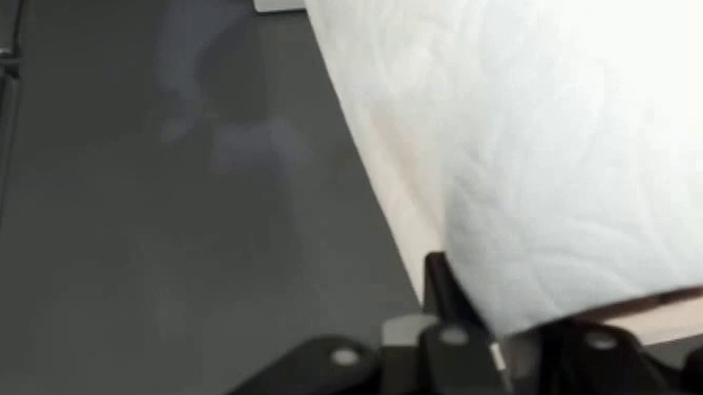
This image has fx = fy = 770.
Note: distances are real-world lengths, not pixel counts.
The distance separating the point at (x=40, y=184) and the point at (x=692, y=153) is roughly 0.67 m.
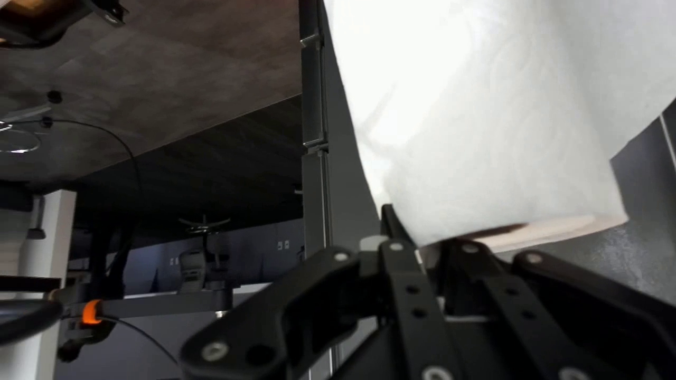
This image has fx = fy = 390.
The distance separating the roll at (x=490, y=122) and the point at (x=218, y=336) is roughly 0.10 m.
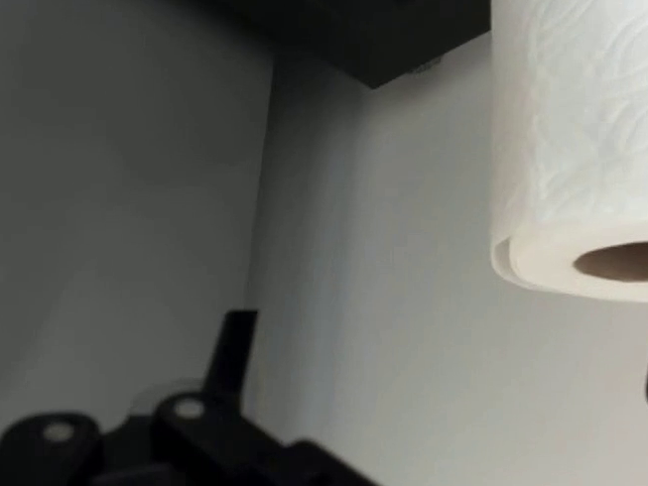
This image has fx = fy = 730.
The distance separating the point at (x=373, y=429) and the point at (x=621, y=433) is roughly 0.22 m.
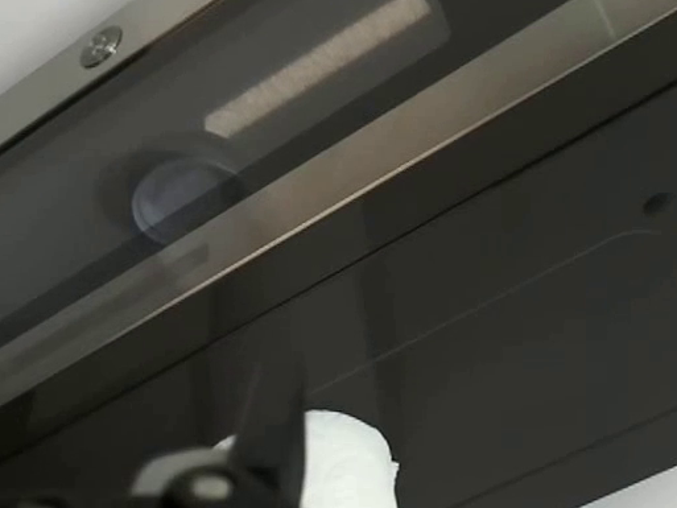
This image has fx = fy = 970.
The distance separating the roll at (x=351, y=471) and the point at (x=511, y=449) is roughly 0.11 m.
